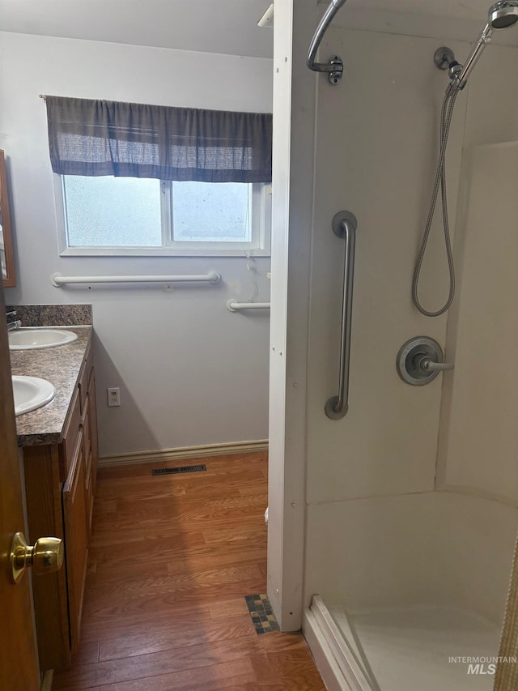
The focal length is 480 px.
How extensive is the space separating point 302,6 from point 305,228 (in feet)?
1.90

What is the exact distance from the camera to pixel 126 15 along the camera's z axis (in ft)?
7.30

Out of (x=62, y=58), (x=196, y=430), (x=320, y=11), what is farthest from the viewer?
(x=196, y=430)

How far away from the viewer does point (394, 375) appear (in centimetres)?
155

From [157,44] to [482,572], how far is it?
2867 mm

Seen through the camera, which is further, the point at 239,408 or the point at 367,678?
the point at 239,408

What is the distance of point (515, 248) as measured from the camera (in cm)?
147

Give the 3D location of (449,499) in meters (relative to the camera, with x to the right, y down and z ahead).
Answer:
(0.66, 0.53, 1.66)

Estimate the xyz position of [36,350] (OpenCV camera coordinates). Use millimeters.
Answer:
(-996, 22, 2139)

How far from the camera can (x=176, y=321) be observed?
286 centimetres

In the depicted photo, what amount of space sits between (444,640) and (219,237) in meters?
2.27

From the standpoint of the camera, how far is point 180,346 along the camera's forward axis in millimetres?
2891

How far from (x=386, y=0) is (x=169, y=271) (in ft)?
5.90

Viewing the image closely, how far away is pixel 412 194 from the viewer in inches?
56.9

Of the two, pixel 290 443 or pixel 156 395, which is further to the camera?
pixel 156 395

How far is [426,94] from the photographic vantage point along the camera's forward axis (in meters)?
1.40

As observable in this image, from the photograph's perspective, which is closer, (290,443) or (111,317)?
(290,443)

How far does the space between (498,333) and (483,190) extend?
0.45 m

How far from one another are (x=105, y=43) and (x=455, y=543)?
285 cm

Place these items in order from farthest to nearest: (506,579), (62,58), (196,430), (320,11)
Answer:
1. (196,430)
2. (62,58)
3. (506,579)
4. (320,11)

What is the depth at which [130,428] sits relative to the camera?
2891 mm

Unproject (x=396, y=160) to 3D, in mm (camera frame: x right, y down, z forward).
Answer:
(408, -548, 1417)

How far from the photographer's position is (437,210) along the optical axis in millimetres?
1464
